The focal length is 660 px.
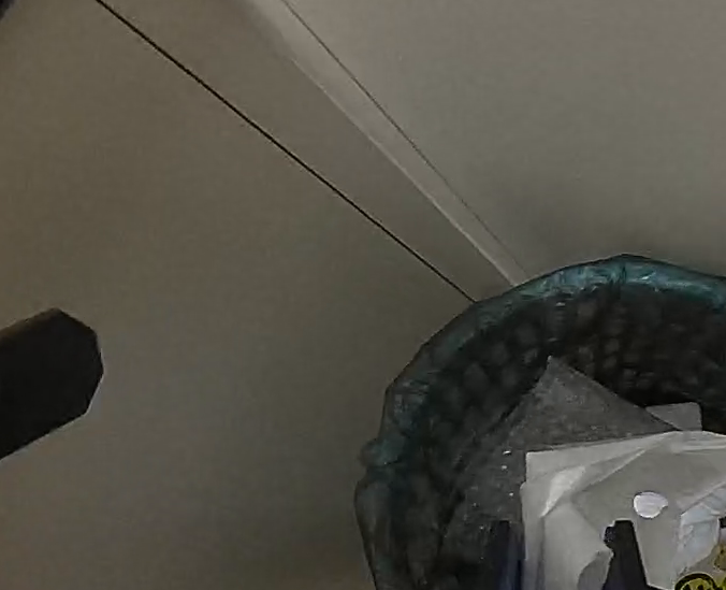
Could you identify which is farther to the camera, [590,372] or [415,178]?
[415,178]

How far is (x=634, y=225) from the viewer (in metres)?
0.339

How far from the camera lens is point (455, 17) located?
236 mm

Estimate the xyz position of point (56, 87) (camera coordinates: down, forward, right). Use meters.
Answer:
(-0.096, 0.274, -0.147)

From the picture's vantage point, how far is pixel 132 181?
0.330 meters

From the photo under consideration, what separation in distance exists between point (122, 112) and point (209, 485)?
0.270m

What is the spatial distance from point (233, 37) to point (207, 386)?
216 mm

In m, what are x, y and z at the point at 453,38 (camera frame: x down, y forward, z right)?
(-0.104, 0.253, 0.031)

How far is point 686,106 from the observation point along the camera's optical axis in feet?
0.657

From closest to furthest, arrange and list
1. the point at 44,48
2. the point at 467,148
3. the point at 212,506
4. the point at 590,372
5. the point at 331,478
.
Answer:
the point at 44,48 → the point at 467,148 → the point at 590,372 → the point at 212,506 → the point at 331,478

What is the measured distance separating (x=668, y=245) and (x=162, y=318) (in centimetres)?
29.2

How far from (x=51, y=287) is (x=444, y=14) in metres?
0.223

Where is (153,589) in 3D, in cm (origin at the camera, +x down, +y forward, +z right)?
(20.3, 43.7, -16.7)

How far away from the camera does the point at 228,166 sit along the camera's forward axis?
376 mm

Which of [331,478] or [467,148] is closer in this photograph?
[467,148]

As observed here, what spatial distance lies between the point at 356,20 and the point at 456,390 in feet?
0.703

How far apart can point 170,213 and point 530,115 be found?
19.8 centimetres

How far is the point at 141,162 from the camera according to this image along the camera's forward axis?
0.329 meters

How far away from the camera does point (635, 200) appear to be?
0.307 meters

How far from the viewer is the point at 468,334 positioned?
0.372 metres

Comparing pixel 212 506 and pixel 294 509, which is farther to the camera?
pixel 294 509

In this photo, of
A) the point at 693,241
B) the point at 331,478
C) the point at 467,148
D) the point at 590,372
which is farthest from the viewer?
the point at 331,478

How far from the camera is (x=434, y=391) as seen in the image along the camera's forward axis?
14.85 inches
